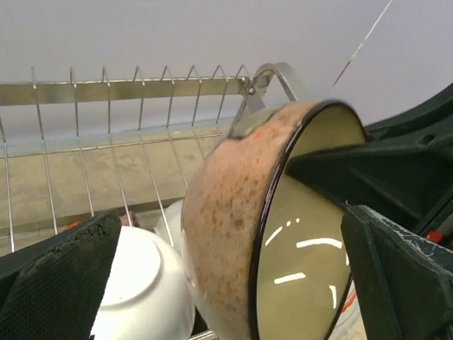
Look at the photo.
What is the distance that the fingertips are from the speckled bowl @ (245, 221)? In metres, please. 0.020
